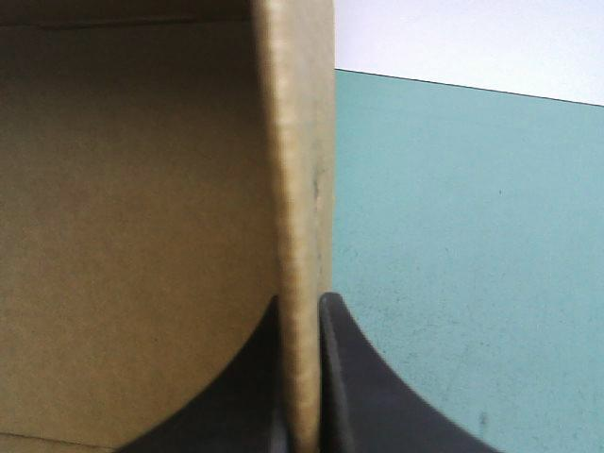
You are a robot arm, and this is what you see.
Which of the two, the spot at pixel (462, 125) or the spot at pixel (460, 278), is further from the camera?
=> the spot at pixel (462, 125)
Distance from camera to the spot at pixel (482, 50) minus distance to the spot at pixel (349, 297): what is it?
=> approximately 0.134 metres
Compared with the spot at pixel (596, 181), is the spot at pixel (559, 364) closer to the camera? Return a boolean.
=> true
Give the depth of the spot at pixel (385, 95) relative to the camera.
=> approximately 0.554 metres
